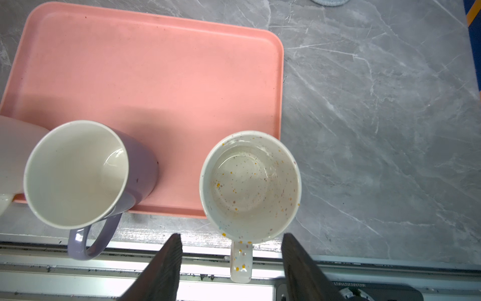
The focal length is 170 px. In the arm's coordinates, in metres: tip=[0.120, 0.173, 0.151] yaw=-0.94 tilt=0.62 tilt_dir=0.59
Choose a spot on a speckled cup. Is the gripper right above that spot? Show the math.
Speckled cup: at (250, 182)
Spot straight below the gripper: (230, 202)
Error right in the picture: about 0.027 m
Error up in the picture: about 0.024 m
Picture right, in the arm's axes = (cos(yaw), sin(yaw)) = (cos(-0.94), sin(-0.94)) = (0.590, -0.808)
Picture up, in the arm's axes = (-sin(yaw), cos(yaw)) = (0.808, 0.590)
Move = error right * picture right + error up * picture up = 0.027 * (0.590, -0.808) + 0.024 * (0.808, 0.590) = (0.035, -0.008) m
Target = tip + move = (0.120, 0.173) + (0.035, -0.008) = (0.155, 0.165) m
Length of the move = sqrt(0.035^2 + (-0.008)^2) = 0.036 m
Lined up (within 0.02 m)? 0.036 >= 0.02, so no
